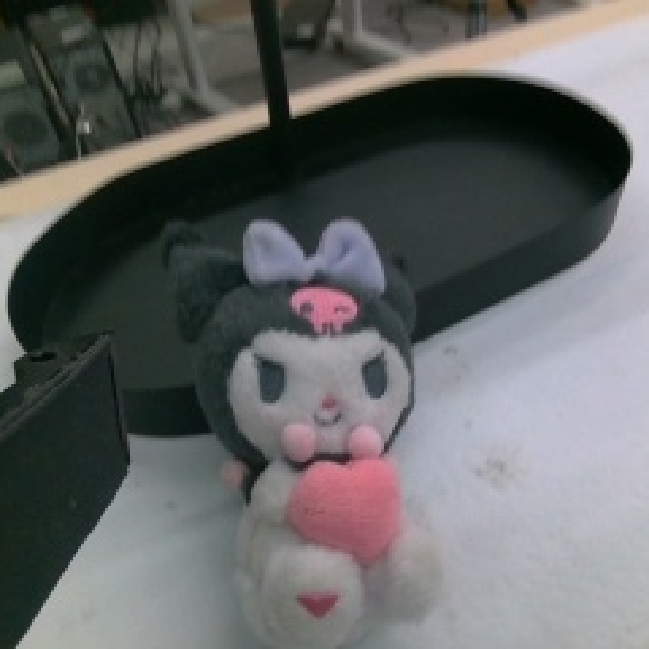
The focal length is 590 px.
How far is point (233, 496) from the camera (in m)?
0.199
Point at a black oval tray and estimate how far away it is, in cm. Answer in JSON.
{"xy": [471, 163], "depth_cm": 33.0}
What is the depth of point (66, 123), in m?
1.387
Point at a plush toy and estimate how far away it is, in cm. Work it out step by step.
Location: (298, 320)
Endpoints: (221, 442), (410, 406)
Apparent size = √((410 − 221)² + (442 − 406)²) = 192 px
Actual size ≈ 5.3 cm
Distance from the camera = focal length × actual size ÷ apparent size = 590 × 5.3 ÷ 192 = 16.3 cm
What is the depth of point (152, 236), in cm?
30.0
